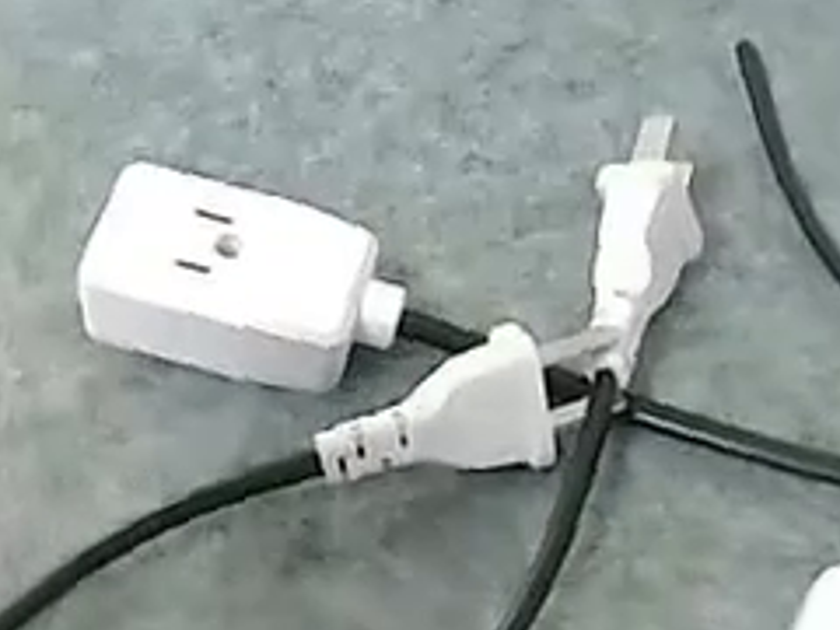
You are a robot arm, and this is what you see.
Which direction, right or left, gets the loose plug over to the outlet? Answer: left
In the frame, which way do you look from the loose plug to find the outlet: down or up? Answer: up
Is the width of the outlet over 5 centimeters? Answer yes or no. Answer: no
